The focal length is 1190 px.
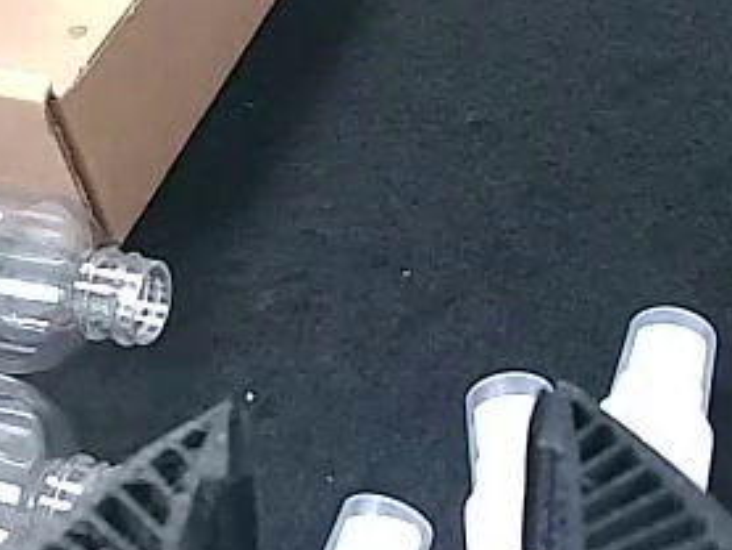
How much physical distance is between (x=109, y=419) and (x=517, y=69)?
131 mm

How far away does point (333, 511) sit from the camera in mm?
225

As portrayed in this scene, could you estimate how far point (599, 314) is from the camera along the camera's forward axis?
247 millimetres

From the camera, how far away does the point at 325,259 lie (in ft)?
0.864

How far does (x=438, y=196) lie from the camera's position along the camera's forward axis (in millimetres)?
271

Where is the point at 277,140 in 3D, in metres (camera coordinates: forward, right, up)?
(0.288, -0.021, 0.033)

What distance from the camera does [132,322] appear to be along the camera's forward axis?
0.235m

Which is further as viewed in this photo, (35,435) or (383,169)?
(383,169)

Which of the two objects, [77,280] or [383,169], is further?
[383,169]

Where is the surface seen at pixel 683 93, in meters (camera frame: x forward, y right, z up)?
(0.283, 0.075, 0.043)

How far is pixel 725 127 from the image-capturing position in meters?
0.275

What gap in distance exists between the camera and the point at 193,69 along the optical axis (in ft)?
0.912

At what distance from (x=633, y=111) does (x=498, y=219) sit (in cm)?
4.5

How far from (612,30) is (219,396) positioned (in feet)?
0.451

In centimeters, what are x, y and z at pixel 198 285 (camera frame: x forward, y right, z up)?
(26.2, -3.7, -0.2)

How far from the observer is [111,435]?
0.240m

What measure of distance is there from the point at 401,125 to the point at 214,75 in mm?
47

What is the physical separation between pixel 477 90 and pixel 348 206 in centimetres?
4.7

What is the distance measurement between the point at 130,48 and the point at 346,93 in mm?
65

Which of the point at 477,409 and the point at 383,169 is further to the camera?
the point at 383,169

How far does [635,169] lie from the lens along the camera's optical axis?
0.885ft
